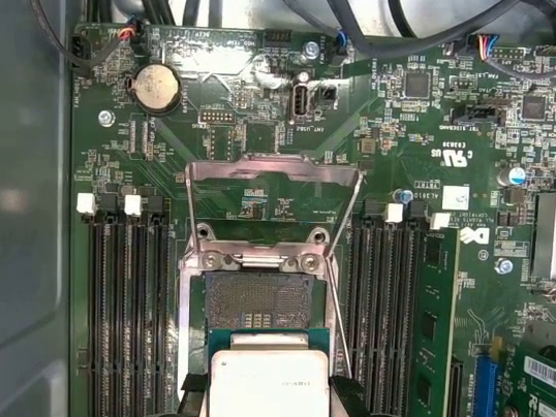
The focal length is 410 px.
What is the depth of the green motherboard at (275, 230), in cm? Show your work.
Real size ~ 22.7 cm
Edge pixels: (72, 228), (535, 233)
Size in the image = sqrt((535 - 72)**2 + (233 - 228)**2) = 463 px
Depth = focal length * real size / size in the image = 410 * 22.7 / 463 = 20.1 cm
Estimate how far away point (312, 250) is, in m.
0.19
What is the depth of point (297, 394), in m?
0.14
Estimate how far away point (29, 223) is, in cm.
16.1
